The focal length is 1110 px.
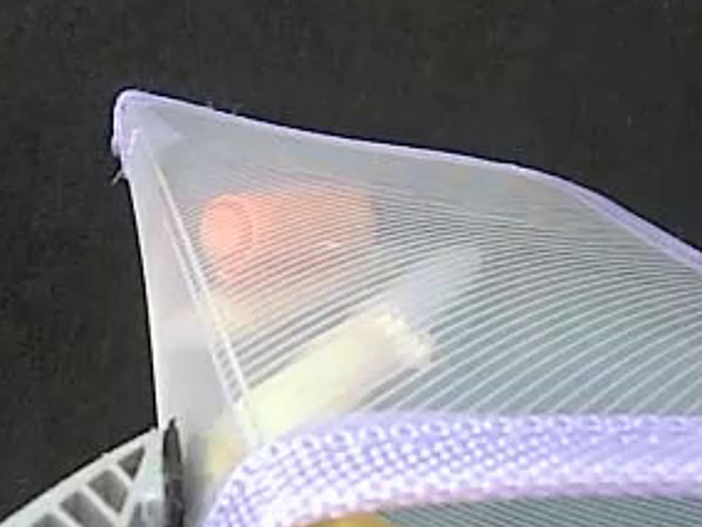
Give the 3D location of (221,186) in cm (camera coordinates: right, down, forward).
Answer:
(-2.9, -1.7, 24.5)

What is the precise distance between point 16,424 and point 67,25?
98mm

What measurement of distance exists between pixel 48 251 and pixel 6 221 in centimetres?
1.2

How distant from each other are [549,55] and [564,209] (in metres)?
0.05

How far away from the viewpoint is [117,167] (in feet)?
0.89

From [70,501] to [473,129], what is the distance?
192 mm

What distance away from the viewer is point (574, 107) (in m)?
0.30

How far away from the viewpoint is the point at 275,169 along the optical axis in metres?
0.25

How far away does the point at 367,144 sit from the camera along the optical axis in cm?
28.2

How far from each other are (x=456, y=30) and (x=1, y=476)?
0.16m

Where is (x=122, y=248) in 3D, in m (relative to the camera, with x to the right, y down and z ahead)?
(-0.055, -0.004, 0.268)

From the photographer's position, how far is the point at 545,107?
11.65 inches

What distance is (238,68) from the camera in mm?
282

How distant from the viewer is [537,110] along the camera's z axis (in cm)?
29.5

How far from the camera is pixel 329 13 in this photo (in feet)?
0.95

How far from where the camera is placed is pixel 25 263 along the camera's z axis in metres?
0.26

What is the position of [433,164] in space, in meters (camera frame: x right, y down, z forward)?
(0.020, -0.024, 0.276)
